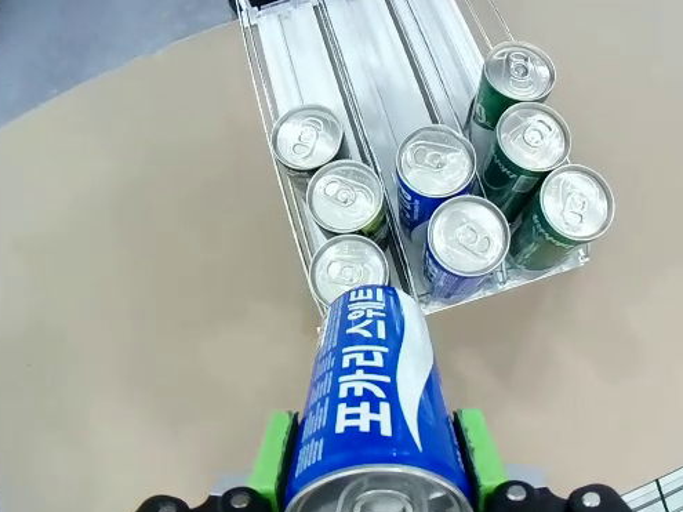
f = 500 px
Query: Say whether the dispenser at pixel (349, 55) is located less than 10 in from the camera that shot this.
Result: Nope.
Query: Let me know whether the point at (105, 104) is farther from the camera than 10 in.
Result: Yep.
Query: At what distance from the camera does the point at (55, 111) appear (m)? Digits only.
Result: 0.535
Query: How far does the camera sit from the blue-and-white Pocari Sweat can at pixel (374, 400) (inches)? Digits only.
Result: 4.9
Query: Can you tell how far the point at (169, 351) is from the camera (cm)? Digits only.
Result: 45.4
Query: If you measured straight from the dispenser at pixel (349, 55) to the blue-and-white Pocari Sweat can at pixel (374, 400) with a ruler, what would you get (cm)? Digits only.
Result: 44.0
